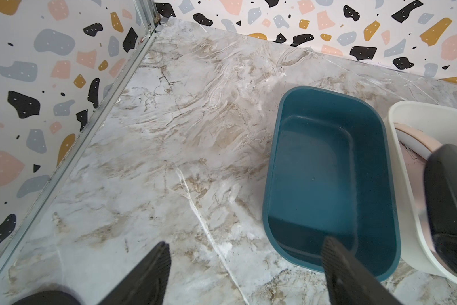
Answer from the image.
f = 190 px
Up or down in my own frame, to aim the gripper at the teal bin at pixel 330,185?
down
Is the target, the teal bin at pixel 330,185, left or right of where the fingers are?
right
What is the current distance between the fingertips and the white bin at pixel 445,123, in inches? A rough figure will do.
around 17 inches
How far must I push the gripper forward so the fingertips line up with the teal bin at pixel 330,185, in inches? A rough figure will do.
around 7 inches
